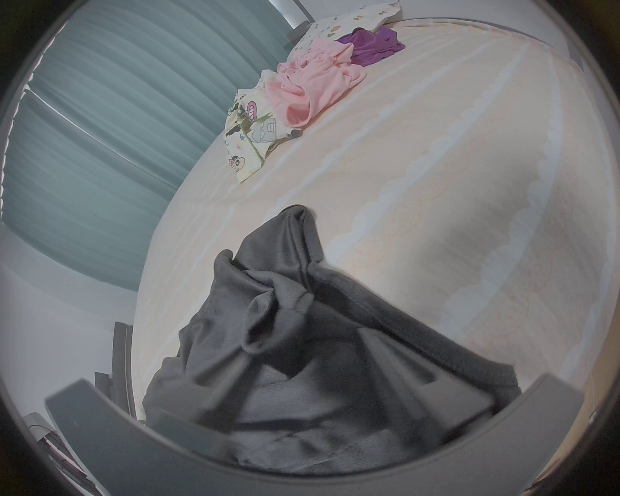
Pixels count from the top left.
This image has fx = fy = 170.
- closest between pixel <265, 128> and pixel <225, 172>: pixel <265, 128>
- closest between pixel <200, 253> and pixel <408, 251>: pixel <408, 251>
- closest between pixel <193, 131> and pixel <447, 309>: pixel <447, 309>
